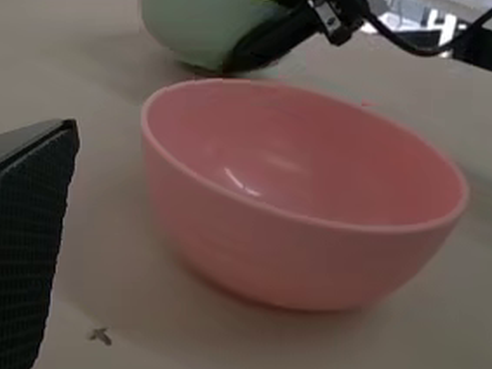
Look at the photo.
object width the pink bowl:
11.0 centimeters.
the pink bowl depth value:
33.6 centimeters.
